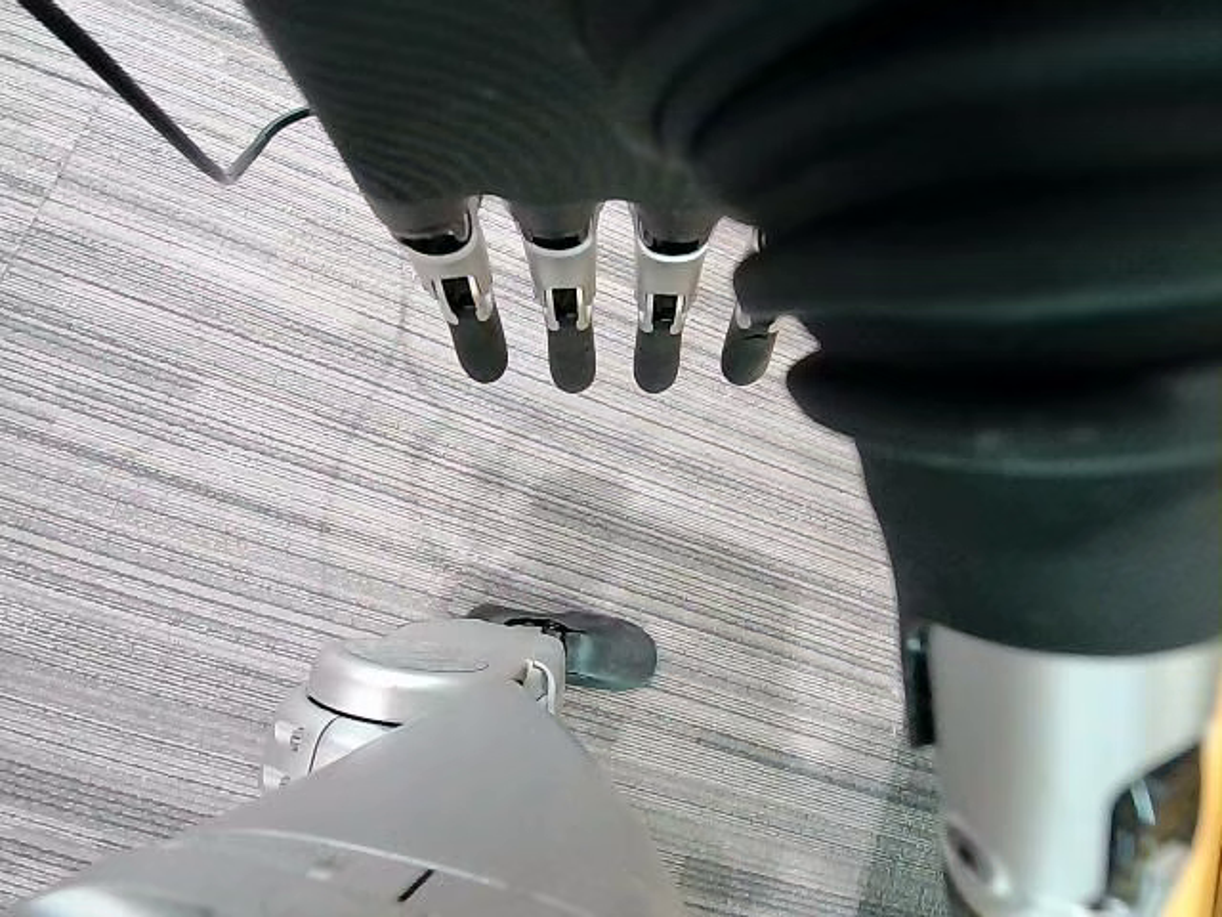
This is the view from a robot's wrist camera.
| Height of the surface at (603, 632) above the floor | 0.020 m |
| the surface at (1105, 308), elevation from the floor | 0.518 m |
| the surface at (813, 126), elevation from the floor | 0.506 m |
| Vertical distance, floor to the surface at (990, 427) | 0.512 m |
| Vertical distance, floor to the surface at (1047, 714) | 0.508 m |
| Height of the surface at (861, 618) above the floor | 0.000 m |
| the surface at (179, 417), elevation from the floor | 0.000 m |
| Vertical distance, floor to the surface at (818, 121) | 0.507 m |
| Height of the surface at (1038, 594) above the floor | 0.510 m |
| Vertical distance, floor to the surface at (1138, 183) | 0.520 m |
